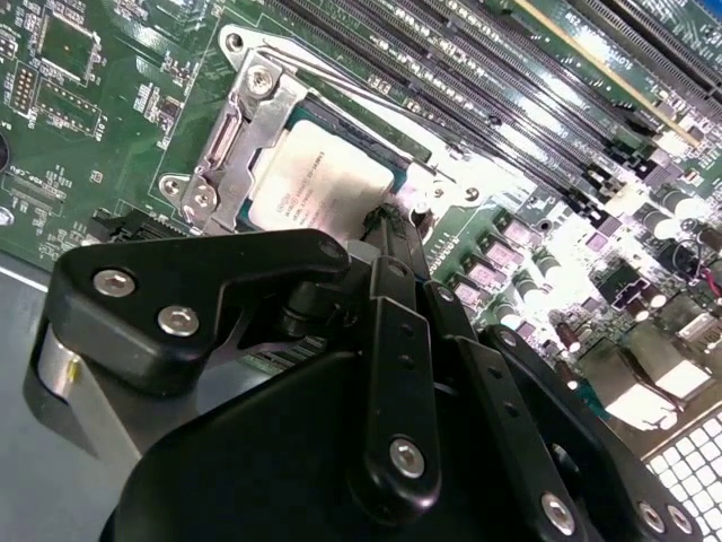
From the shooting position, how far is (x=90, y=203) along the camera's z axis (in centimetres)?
16.9

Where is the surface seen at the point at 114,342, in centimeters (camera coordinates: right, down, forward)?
(-3.8, 1.2, 6.8)

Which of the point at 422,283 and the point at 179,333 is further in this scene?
the point at 422,283

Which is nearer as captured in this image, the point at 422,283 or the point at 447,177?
the point at 422,283

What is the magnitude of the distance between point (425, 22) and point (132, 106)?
0.10 m

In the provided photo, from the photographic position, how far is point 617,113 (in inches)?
5.77

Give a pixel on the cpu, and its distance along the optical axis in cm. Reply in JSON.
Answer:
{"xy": [322, 174], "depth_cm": 15.3}

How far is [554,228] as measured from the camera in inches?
6.72

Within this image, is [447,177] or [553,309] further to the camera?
[553,309]

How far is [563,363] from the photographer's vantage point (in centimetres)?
20.1

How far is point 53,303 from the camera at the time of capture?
2.78 inches

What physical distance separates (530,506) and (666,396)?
14.5cm

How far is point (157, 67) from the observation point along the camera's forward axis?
0.475 feet

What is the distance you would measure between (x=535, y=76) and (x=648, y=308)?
0.11 metres

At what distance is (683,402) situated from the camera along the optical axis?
0.572 feet

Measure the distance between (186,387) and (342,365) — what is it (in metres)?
0.03

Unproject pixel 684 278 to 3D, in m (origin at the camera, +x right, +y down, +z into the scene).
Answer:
(0.119, 0.004, 0.162)

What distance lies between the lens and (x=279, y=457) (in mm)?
65
